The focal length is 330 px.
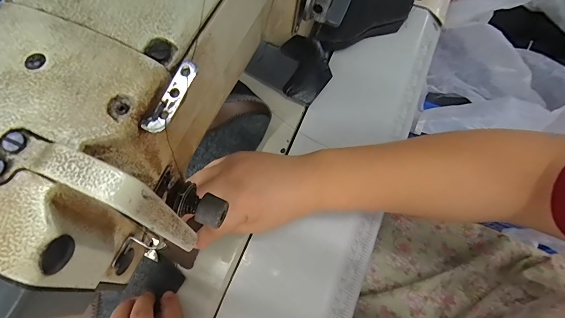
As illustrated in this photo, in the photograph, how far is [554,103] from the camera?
0.638 meters

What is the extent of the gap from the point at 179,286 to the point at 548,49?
77.5 centimetres

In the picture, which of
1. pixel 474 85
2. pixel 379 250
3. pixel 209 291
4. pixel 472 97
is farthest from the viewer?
pixel 474 85

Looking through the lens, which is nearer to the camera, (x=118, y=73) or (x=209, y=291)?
(x=118, y=73)

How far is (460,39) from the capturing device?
0.581m

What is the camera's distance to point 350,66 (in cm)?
40.0

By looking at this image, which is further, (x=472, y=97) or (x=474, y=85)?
(x=474, y=85)

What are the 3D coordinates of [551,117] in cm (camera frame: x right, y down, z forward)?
(36.6, -5.6, 50.2)

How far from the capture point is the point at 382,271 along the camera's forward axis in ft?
1.568

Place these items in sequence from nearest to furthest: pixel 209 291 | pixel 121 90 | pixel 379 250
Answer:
pixel 121 90 → pixel 209 291 → pixel 379 250

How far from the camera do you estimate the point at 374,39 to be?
42.5cm

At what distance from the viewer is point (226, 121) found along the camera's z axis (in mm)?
363

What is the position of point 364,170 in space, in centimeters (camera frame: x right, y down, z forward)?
(6.8, 1.0, 29.0)

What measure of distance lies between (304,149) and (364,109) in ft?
0.293

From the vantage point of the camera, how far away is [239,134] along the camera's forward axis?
357mm

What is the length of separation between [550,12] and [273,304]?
0.741m

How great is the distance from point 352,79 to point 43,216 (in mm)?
357

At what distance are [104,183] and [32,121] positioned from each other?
4.3 centimetres

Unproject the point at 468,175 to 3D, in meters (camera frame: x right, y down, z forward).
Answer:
(0.151, 0.015, 0.290)

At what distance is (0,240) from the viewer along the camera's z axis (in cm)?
8.8

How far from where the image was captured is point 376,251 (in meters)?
0.484

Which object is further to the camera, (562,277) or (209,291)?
(562,277)

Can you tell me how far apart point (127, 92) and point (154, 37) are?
2.7 cm
